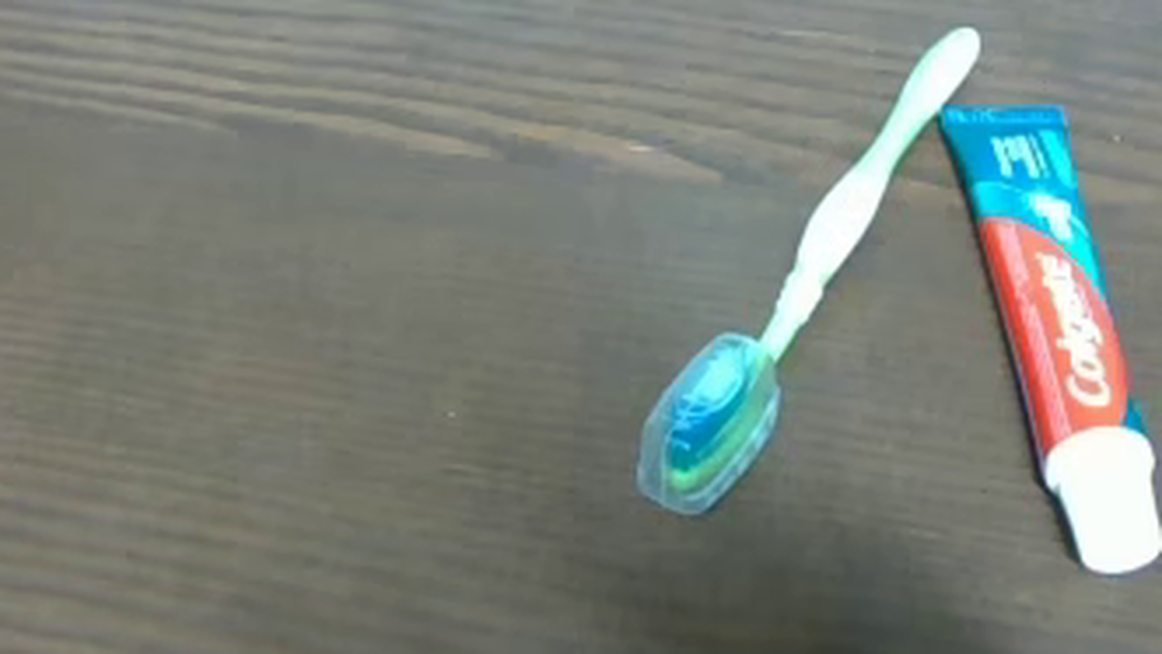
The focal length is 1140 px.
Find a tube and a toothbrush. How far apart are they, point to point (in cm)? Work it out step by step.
Tube: pixel (1009, 152), depth ≈ 29.6 cm
Toothbrush: pixel (712, 421), depth ≈ 23.4 cm
Offset across the image ≈ 10.6 cm
Depth offset = 29.6 - 23.4 = 6.2 cm
Distance = √(offset across the image² + depth offset²) = √(10.6² + 6.2²) = 12.3 cm
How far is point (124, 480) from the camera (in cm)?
24.4
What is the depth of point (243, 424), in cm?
25.3
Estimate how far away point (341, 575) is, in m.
0.232
